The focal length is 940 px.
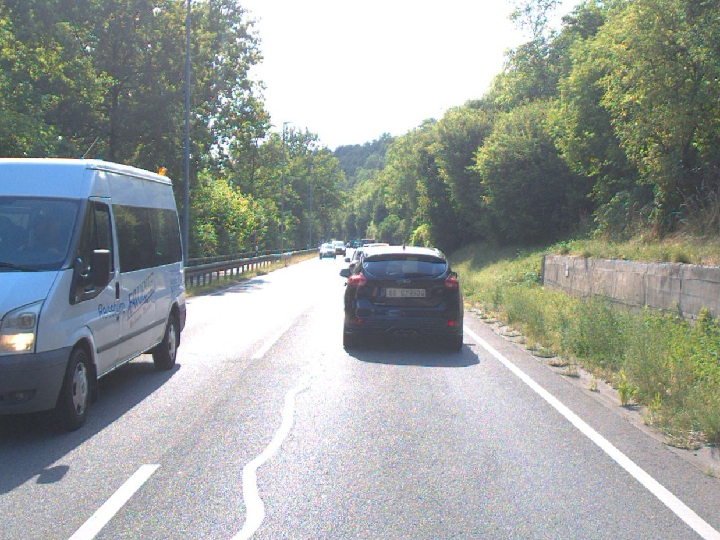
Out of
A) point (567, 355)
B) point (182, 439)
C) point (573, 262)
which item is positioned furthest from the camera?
point (573, 262)

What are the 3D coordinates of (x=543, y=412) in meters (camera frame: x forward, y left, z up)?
(8.54, -1.67, -1.23)

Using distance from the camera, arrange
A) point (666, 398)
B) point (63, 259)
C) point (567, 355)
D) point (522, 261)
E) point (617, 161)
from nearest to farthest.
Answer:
point (666, 398)
point (63, 259)
point (567, 355)
point (617, 161)
point (522, 261)

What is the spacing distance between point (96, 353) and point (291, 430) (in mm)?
2661

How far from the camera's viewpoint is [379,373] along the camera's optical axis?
434 inches

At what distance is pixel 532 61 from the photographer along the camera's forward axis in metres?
45.9

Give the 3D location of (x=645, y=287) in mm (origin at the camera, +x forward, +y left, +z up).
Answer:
(16191, -4958, -282)

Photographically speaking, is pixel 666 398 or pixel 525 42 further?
pixel 525 42

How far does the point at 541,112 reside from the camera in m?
37.5

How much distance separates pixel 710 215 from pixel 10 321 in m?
13.6

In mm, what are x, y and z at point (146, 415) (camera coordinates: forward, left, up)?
(8361, 1868, -1220)

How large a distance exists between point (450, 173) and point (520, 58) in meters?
6.54

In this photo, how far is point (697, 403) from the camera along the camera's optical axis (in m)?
7.91

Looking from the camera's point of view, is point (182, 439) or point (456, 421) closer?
point (182, 439)

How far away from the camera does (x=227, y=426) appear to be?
7.84 metres

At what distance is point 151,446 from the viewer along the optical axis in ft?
23.1

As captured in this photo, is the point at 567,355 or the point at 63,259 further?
the point at 567,355

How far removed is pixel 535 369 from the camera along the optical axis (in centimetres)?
1149

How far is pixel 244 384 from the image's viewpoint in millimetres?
10143

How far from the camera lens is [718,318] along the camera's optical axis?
12.7 metres

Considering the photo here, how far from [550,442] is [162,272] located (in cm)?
499

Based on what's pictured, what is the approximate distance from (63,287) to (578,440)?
5212 mm

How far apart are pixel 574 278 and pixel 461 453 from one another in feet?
52.4
